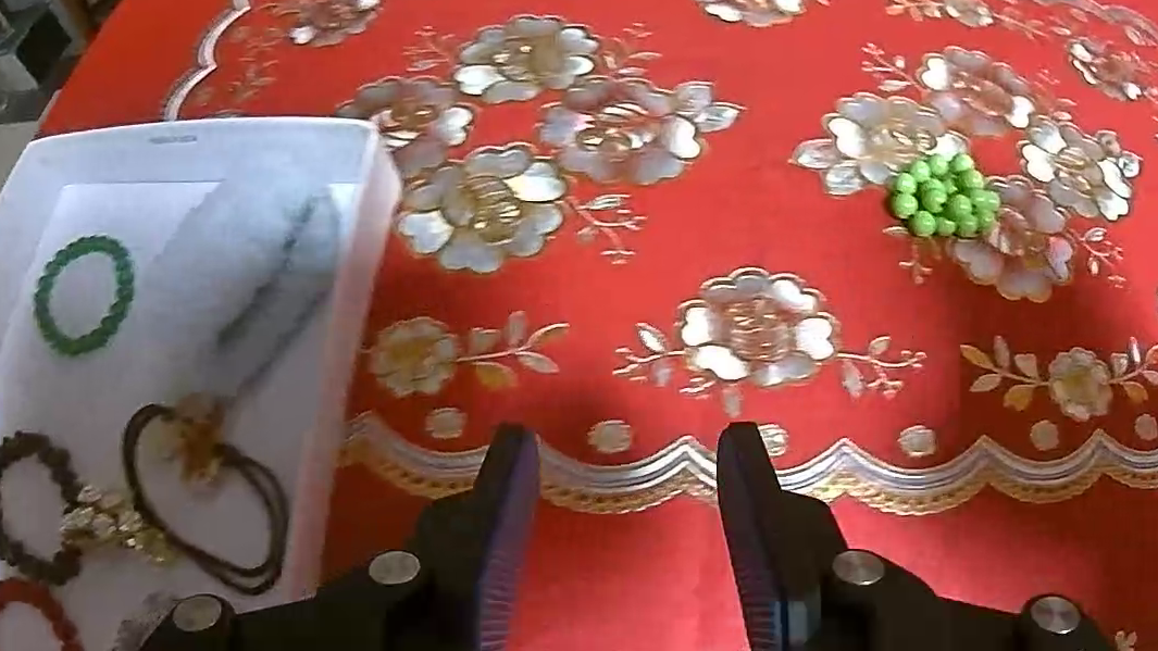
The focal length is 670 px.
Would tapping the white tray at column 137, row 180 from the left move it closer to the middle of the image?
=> yes
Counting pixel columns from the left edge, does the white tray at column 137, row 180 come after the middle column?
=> no
